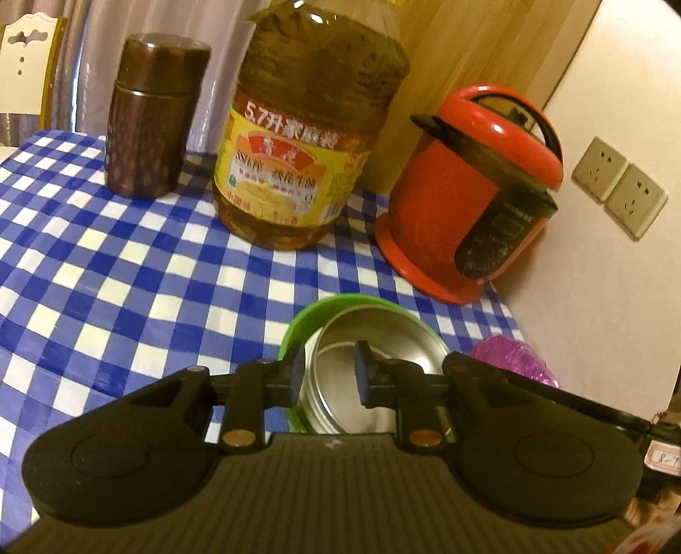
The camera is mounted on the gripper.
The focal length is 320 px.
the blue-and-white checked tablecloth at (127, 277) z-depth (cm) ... 26.3
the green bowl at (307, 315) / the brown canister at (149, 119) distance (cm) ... 28.1
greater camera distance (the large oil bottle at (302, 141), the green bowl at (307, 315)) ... large oil bottle
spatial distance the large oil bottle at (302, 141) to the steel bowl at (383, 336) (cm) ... 18.7
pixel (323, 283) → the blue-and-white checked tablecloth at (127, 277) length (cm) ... 21.6
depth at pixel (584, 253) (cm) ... 37.7
